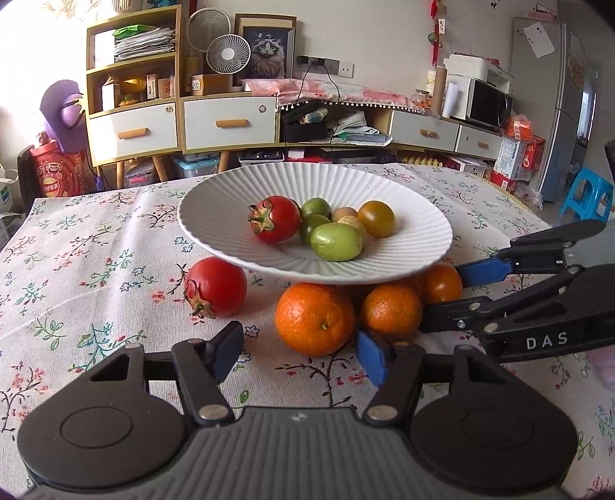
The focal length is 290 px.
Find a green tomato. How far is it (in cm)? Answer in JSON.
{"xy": [336, 242], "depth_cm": 18.7}
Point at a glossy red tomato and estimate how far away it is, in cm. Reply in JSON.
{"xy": [214, 285], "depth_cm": 15.7}
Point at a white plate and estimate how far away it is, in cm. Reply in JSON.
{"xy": [212, 212], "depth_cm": 21.3}
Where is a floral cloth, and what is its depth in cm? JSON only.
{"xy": [92, 271], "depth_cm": 19.3}
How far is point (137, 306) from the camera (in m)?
0.17
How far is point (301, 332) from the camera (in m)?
0.14
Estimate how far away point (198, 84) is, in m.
0.87
